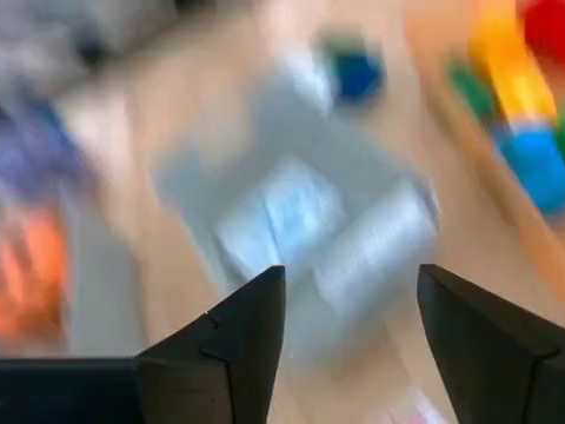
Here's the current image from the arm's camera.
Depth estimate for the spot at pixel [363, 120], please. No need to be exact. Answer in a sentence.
In camera coordinates, the spot at pixel [363, 120] has a depth of 36 centimetres.
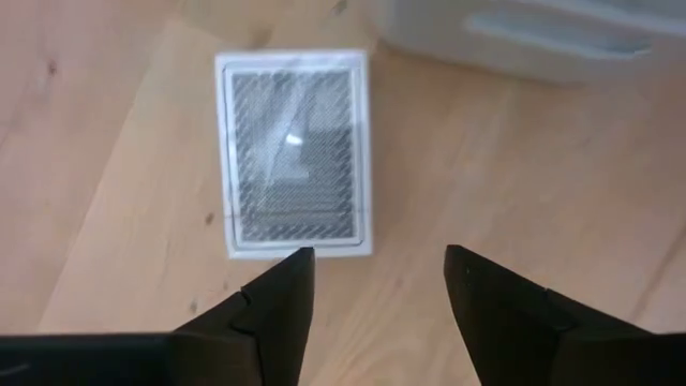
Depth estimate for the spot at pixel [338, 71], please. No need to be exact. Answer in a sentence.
In camera coordinates, the spot at pixel [338, 71] has a depth of 15 centimetres.
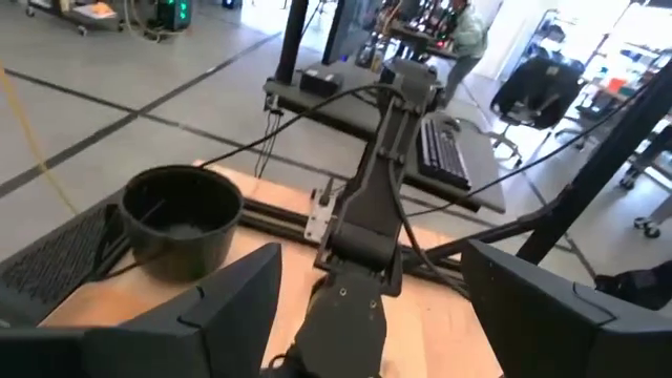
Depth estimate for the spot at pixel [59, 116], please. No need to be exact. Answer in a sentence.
In camera coordinates, the spot at pixel [59, 116] has a depth of 227 centimetres.
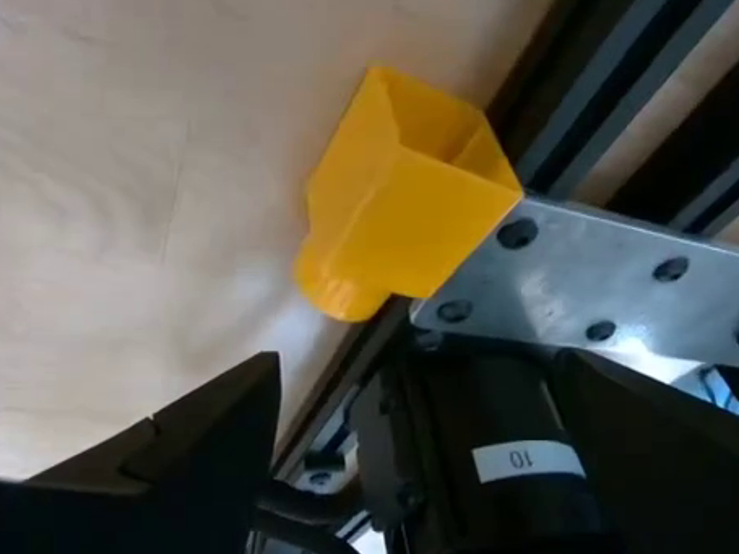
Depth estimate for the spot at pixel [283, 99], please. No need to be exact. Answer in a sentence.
In camera coordinates, the spot at pixel [283, 99] has a depth of 12 centimetres.
